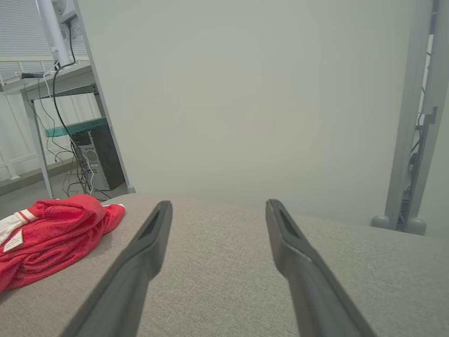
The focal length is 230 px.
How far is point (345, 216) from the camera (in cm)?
60.6
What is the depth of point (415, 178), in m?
0.508
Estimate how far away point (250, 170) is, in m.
0.702
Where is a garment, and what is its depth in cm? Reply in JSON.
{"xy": [43, 238], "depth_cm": 30.8}
